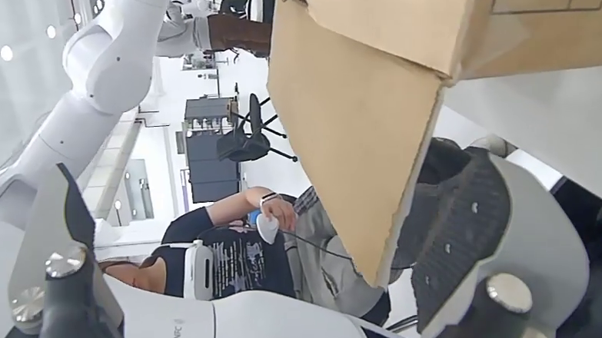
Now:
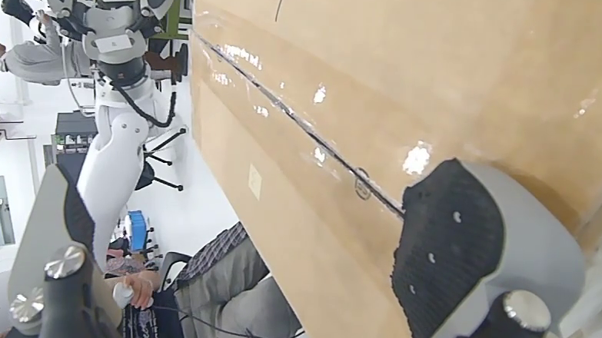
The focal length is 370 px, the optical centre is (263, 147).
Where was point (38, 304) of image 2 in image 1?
on the gripper
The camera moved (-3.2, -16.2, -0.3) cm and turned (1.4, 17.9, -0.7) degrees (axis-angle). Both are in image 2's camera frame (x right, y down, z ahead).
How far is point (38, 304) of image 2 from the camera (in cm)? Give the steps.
In image 1: it moves with the camera, so can't triangulate
Depth ≈ 7.5 cm
